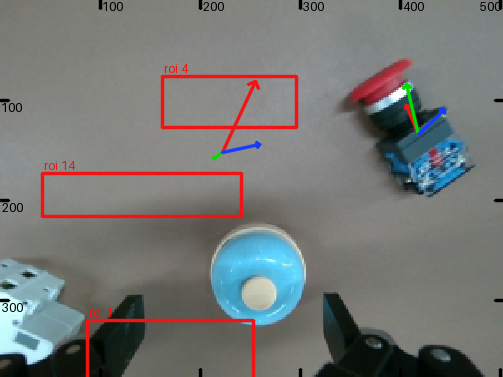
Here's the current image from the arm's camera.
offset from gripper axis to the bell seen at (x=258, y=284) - 1.4 cm right and 0.6 cm up.
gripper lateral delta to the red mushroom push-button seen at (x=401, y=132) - 10.0 cm right.
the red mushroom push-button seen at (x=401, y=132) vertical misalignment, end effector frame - 9.1 cm up.
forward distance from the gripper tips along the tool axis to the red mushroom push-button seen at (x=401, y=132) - 2.7 cm.
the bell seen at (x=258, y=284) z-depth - 17.1 cm.
